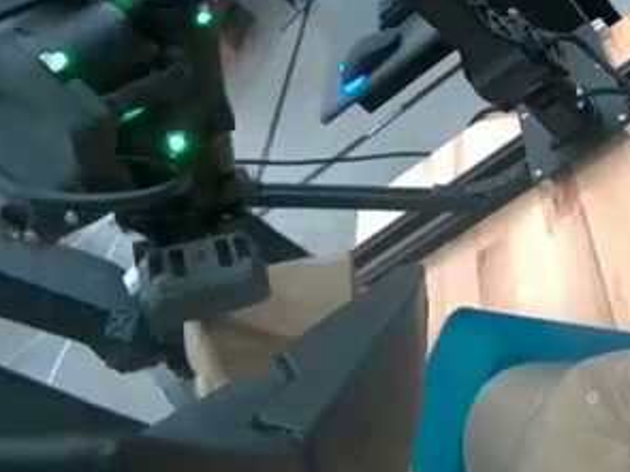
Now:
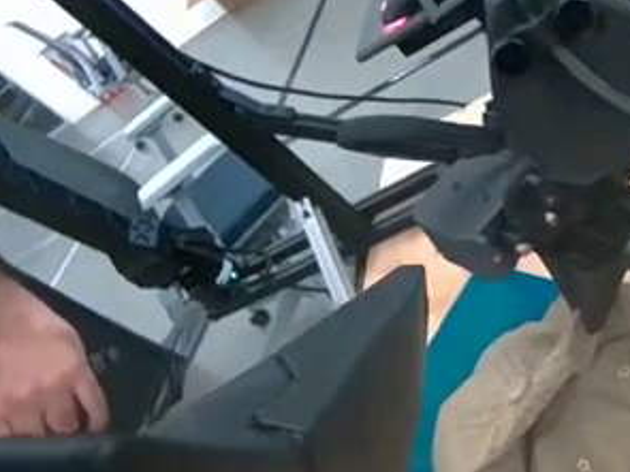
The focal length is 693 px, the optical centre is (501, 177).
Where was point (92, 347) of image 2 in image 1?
hidden
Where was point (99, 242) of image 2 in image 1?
[80, 335]
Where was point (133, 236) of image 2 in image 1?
[109, 329]
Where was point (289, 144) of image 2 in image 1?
[264, 215]
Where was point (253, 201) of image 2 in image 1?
hidden
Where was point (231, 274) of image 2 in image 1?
hidden
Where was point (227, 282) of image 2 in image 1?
hidden
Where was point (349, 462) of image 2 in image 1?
on the gripper
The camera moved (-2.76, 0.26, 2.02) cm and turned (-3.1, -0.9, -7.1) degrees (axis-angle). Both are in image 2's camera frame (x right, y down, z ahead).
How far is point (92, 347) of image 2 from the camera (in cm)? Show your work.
Match in image 1: hidden, so can't triangulate
Depth by eye ≈ 238.3 cm
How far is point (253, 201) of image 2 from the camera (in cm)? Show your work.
Match in image 1: hidden, so can't triangulate
Depth by eye ≈ 193.3 cm
